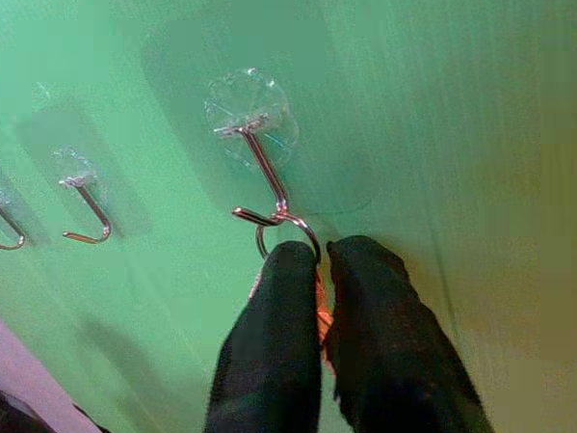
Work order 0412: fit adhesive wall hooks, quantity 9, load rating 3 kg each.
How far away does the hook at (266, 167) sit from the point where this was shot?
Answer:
10.0 centimetres
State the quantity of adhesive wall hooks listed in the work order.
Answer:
9 hooks
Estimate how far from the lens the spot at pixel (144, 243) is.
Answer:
15.1 centimetres
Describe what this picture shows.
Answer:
Two dark gripper fingers hold a metal ring at a hook on a green surface, with more hooks stuck on to the left.
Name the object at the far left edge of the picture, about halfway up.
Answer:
A metal hook, partly cut off
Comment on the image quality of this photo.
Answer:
The image is somewhat soft and grainy, with faint shadows on the surface.
